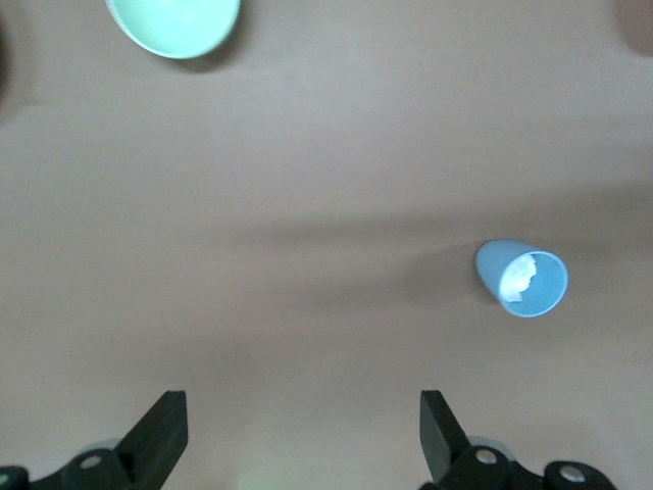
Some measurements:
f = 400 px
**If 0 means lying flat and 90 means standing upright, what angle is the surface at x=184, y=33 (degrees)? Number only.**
20

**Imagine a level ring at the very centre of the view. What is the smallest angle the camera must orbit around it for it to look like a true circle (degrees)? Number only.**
16

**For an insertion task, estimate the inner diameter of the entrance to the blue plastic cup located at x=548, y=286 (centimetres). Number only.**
7.6

